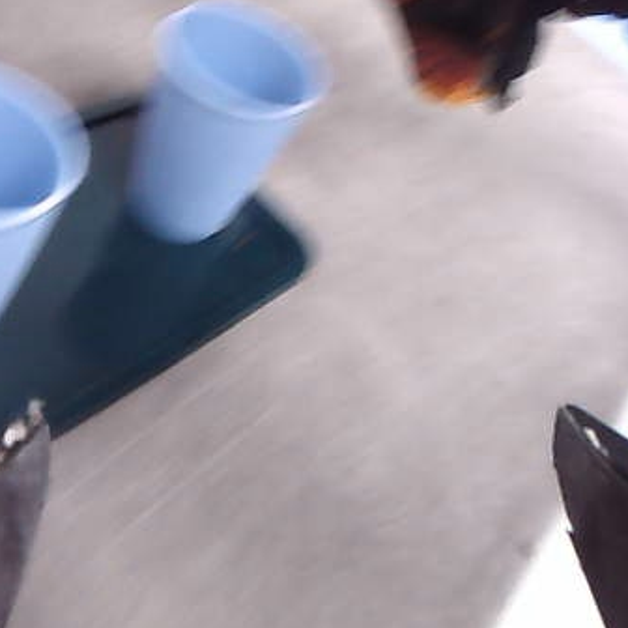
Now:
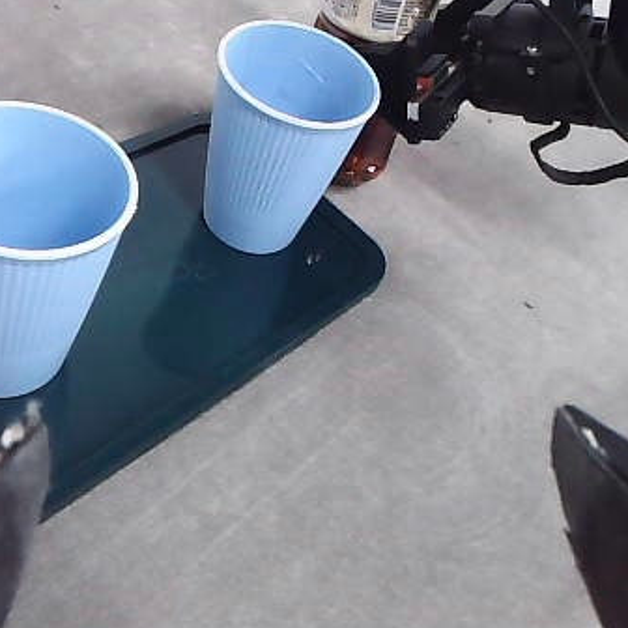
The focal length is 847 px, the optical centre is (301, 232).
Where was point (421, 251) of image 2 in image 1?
[346, 246]
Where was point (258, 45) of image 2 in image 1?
[195, 31]
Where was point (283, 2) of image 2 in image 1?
out of view
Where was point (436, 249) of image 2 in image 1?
[360, 245]
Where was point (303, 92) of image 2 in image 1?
[239, 81]
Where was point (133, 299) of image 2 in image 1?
[56, 280]
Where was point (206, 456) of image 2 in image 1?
[122, 440]
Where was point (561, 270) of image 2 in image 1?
[478, 271]
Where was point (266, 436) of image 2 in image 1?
[184, 422]
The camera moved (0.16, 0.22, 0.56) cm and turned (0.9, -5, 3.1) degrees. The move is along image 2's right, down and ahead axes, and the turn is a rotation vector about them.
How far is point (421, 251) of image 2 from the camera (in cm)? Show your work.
Match in image 1: (346, 246)
Lens distortion: small
With the camera's turn undone = (346, 246) rotated by (-0.9, 5, -3.1) degrees = (422, 255)
Parallax in y = 255 - 251 = 4 px, too small to triangulate
Depth ≈ 54.8 cm
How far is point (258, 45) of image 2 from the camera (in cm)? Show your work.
Match in image 1: (195, 31)
Lens distortion: small
With the camera's turn undone = (195, 31) rotated by (-0.9, 5, -3.1) degrees = (259, 50)
Parallax in y = 50 - 45 = 5 px, too small to triangulate
Depth ≈ 46.1 cm
